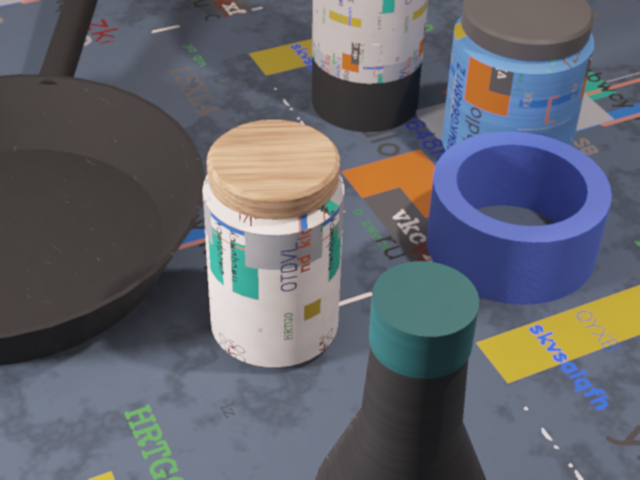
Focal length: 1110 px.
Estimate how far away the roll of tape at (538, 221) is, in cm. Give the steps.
Real span: about 9.9 cm
Endpoints: (431, 200), (602, 235)
Span in pixels = sqrt((602 - 431)^2 + (235 - 200)^2) = 175 px
Depth = focal length * real span / span in pixels = 1110 * 9.9 / 175 = 62.8 cm
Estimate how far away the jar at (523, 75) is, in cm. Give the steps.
Real span: about 8.5 cm
Endpoints: (449, 75), (587, 75)
Span in pixels = 587 - 449 = 138 px
Depth = focal length * real span / span in pixels = 1110 * 8.5 / 138 = 68.4 cm
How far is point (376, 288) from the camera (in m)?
0.312
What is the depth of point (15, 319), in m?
0.615
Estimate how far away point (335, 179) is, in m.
0.536
